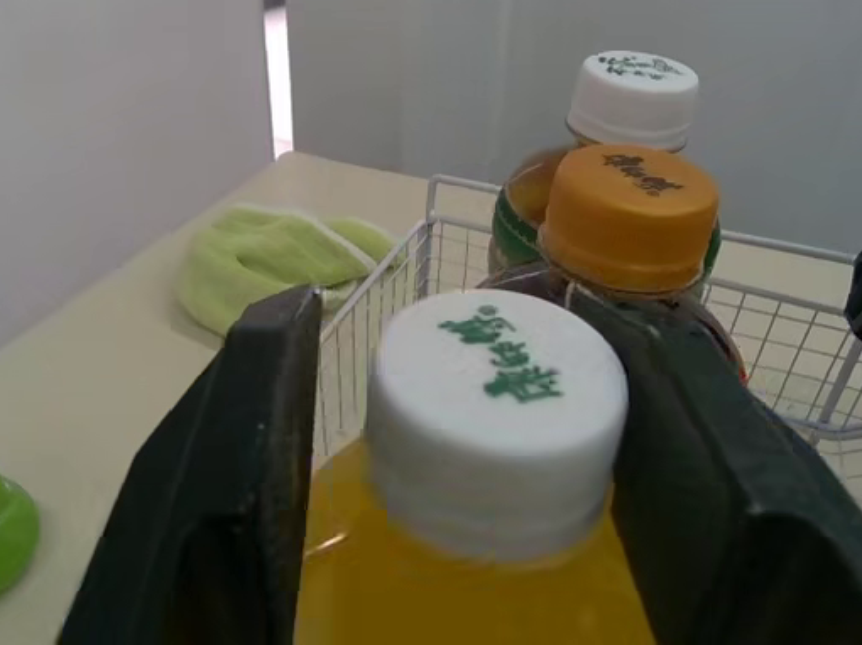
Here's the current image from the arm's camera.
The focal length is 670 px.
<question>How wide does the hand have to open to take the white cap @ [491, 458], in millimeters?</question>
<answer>28</answer>
